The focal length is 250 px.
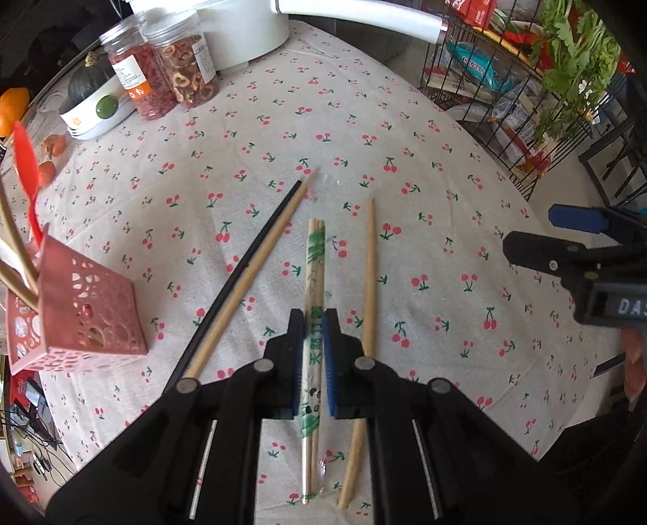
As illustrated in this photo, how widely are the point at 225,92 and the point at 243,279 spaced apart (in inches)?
9.24

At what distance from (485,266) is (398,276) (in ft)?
0.259

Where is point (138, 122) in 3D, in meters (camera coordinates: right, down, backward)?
(-0.229, -0.173, -0.234)

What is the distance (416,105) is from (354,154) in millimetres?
117

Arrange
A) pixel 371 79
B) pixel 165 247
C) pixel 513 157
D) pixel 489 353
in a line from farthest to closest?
pixel 513 157, pixel 371 79, pixel 165 247, pixel 489 353

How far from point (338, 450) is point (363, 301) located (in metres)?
0.105

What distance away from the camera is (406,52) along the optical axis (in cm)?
79.8

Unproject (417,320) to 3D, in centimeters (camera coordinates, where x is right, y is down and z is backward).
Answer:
(7.1, 4.5, -15.4)

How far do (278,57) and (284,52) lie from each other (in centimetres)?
1.9

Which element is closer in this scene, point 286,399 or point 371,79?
point 286,399

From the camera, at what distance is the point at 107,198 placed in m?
0.194

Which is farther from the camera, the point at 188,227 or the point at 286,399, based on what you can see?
the point at 188,227

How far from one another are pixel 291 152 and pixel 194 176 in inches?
3.55

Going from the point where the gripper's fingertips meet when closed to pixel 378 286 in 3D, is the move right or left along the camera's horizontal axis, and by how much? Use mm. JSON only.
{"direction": "right", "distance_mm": 45}

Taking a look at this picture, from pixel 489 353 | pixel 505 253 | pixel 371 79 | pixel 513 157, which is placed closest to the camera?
pixel 505 253

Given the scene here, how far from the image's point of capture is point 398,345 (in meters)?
0.149

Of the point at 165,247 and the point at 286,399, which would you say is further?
the point at 165,247

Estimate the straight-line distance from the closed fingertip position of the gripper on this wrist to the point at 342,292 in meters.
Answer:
0.039

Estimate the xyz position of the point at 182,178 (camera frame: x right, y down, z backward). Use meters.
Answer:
(-0.119, -0.070, -0.199)

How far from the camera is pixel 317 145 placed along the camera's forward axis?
20.8 centimetres

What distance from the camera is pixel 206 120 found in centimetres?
22.4

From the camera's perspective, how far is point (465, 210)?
0.182 metres

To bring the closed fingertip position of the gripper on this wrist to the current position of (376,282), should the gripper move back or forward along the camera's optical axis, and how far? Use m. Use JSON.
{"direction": "forward", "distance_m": 0.034}

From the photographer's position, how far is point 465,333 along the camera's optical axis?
147 mm

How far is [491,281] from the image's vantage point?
0.158 metres

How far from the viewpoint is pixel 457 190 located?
0.189m

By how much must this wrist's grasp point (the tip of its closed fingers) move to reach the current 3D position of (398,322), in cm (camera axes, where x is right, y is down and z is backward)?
(5.8, 1.1, -2.4)
